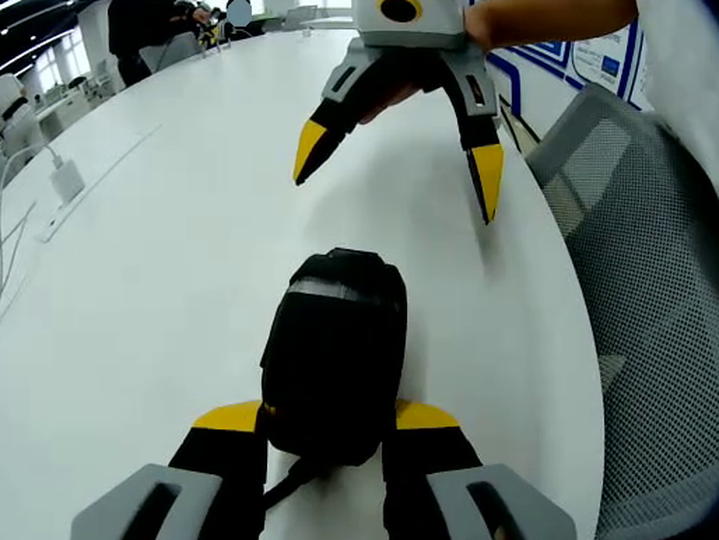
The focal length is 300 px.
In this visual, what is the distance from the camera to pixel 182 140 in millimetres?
340

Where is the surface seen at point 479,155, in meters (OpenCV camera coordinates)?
(0.078, -0.072, 0.169)

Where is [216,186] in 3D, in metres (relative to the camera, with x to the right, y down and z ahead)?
(-0.143, -0.084, 0.265)

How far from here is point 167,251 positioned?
0.686 ft

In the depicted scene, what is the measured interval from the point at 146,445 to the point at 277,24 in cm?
514.7

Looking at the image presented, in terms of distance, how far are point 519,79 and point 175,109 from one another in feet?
10.644

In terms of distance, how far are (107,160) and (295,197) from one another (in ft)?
1.228

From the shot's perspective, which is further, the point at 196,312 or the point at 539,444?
the point at 196,312

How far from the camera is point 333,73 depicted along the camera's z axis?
0.632ft

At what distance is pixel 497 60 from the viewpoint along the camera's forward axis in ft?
8.625

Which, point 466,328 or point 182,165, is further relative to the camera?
point 182,165

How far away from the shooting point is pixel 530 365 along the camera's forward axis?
0.536 ft

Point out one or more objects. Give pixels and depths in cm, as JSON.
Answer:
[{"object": "tape measure", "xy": [330, 347], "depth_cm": 8.4}]

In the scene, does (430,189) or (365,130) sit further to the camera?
(365,130)

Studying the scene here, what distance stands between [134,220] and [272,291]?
0.605 feet

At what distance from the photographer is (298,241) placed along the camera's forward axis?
0.724ft

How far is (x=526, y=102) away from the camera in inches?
90.01

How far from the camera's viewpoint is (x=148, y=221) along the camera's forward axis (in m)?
0.232
